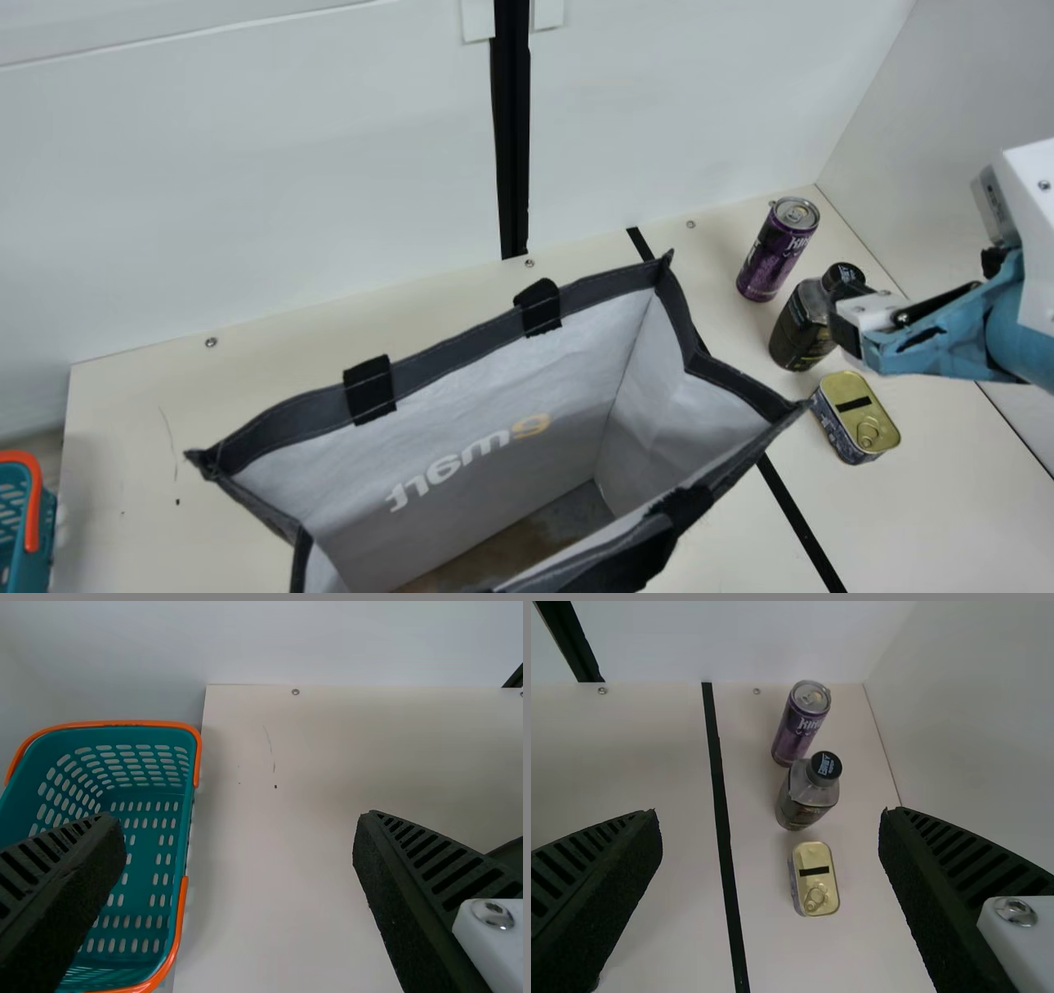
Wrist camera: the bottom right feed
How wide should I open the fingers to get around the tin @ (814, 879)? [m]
about 0.062 metres
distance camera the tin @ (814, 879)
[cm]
about 43.8 centimetres
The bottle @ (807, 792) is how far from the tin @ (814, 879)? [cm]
about 12.8 centimetres
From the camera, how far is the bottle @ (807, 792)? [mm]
about 391 millimetres
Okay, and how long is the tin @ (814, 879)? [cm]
about 9.8 centimetres
